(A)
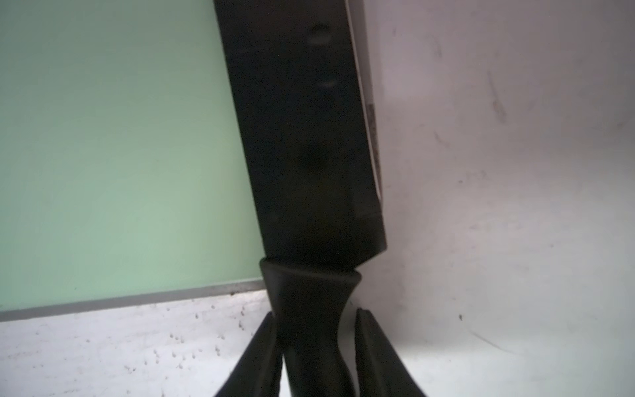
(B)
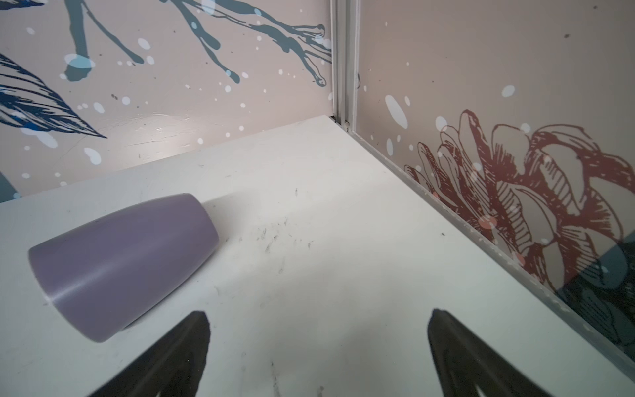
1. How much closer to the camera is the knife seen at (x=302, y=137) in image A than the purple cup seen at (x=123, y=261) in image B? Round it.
9 centimetres
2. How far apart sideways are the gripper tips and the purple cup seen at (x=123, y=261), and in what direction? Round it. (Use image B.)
Left by 15 centimetres
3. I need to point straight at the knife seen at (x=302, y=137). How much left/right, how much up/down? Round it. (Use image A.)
Left by 1 centimetre, then up by 7 centimetres
